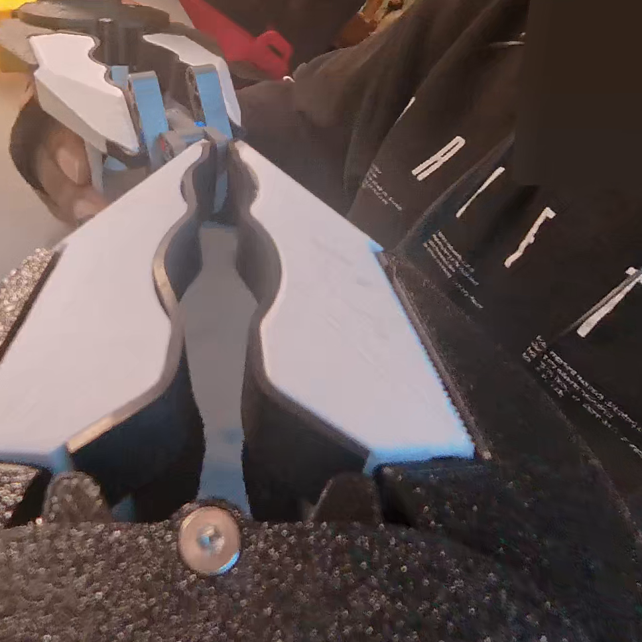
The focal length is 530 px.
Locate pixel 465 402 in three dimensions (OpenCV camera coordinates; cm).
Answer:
(1.8, 0.9, 7.9)

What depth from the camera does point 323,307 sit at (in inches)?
3.44

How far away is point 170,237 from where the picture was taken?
9.4 cm

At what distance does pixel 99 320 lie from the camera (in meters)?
0.079

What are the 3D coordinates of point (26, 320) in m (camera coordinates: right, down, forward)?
(-0.045, 0.000, 0.076)

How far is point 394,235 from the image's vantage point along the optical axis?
1.093 feet

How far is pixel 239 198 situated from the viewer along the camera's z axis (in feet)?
0.384

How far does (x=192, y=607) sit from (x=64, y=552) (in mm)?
13

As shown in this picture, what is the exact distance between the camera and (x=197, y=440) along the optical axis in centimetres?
25.2

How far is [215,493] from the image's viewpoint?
0.243 m

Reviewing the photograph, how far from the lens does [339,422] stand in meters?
0.073

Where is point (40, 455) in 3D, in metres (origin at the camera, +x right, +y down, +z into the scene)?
(-0.034, 0.016, 0.063)

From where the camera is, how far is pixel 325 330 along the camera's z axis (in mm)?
84
